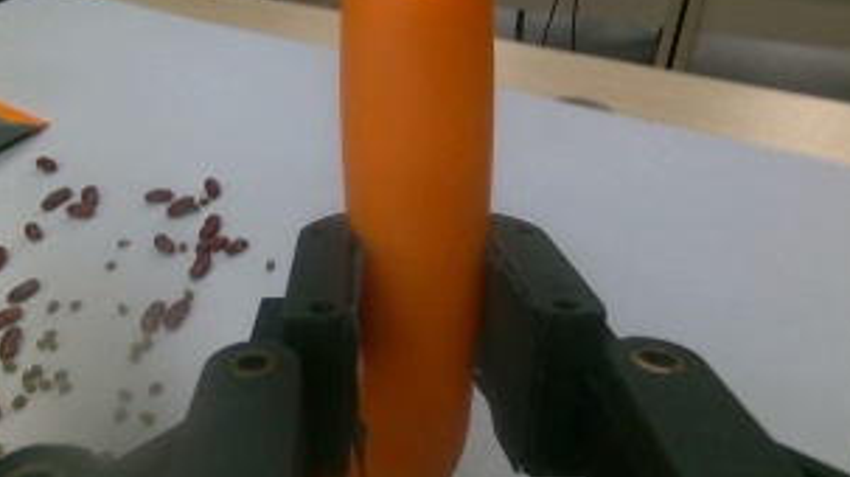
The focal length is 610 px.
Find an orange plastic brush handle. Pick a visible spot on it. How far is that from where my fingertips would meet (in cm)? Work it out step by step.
Where the fingertips would meet: at (408, 275), depth ~ 11.2 cm
Orange plastic brush handle: at (416, 26), depth ~ 7.8 cm
Forward = object depth - fingertip depth = 7.8 - 11.2 = -3.4 cm
Right of the fingertips ~ -0.2 cm
Down from the fingertips ~ -3.4 cm
Total distance = sqrt(forward**2 + right**2 + down**2) = sqrt((-3.4)**2 + (-0.2)**2 + (-3.4)**2) = 4.8 cm
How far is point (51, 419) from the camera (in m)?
0.22
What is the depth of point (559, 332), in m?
0.07
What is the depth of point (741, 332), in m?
0.23
